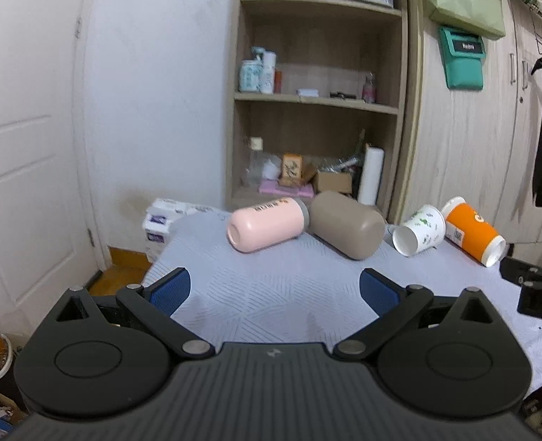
line length the point at (244, 324) to the white paper roll at (371, 176) = 0.664 m
camera depth of the point at (175, 114) = 1.018 m
